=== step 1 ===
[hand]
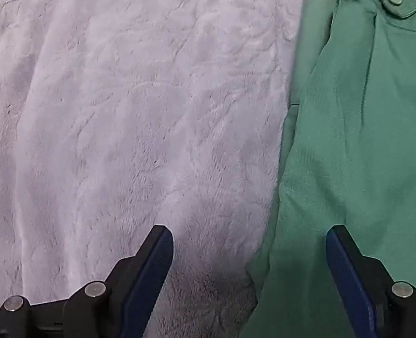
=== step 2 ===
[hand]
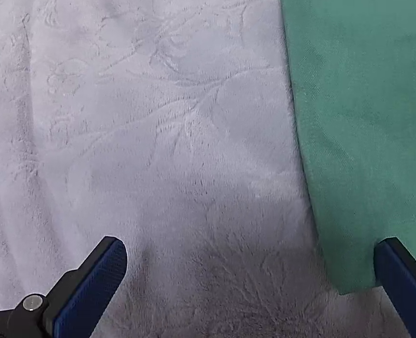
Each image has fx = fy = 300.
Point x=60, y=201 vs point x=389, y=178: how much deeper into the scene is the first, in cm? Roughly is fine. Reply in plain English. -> Depth-wise, point x=60, y=201 exceeds point x=389, y=178 by 3 centimetres.
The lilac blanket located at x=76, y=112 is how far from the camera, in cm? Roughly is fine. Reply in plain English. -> The camera depth at the lilac blanket located at x=76, y=112 is 15 centimetres.
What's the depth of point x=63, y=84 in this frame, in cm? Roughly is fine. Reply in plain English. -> Point x=63, y=84 is at a depth of 16 centimetres.
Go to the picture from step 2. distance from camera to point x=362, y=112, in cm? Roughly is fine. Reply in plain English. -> Seen from the camera, point x=362, y=112 lies at a depth of 13 centimetres.
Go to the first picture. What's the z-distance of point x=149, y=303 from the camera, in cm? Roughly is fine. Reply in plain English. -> Relative to the camera, point x=149, y=303 sits at a depth of 9 centimetres.
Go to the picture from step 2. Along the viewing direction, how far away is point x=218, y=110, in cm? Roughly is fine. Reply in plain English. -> Point x=218, y=110 lies at roughly 15 centimetres from the camera.
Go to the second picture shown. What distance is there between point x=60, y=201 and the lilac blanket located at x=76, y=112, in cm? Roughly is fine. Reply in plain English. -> The straight-line distance between point x=60, y=201 and the lilac blanket located at x=76, y=112 is 5 centimetres.
